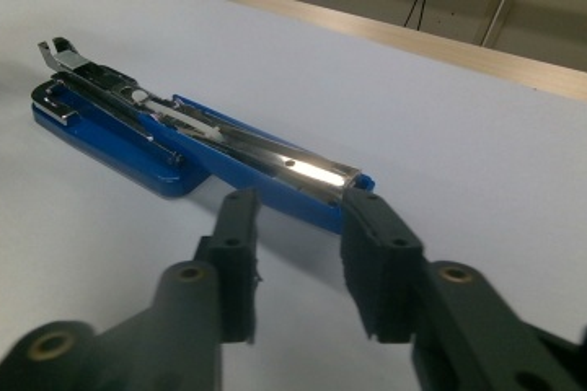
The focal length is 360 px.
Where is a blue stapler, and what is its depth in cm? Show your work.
Position in the image: (168, 142)
Edges: (171, 195), (209, 109)
Size in pixels = sqrt((209 - 171)^2 + (195 - 109)^2) = 94 px
Real size: about 4.6 cm
Depth = focal length * real size / size in pixels = 360 * 4.6 / 94 = 17.6 cm
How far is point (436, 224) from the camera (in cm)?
16.5
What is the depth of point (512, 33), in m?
1.14
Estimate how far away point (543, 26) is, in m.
1.09
